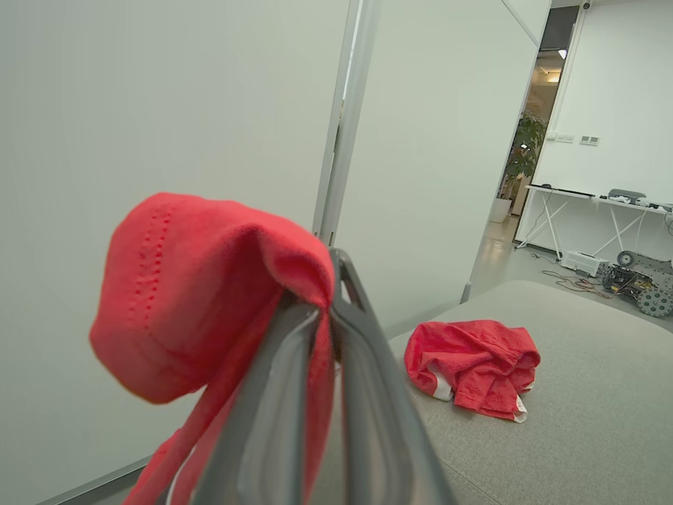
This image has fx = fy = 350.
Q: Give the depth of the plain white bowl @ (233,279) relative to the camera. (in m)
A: not found
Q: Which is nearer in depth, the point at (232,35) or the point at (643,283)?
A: point at (232,35)
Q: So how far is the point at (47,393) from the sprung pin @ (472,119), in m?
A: sprung pin not visible
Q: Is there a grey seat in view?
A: yes
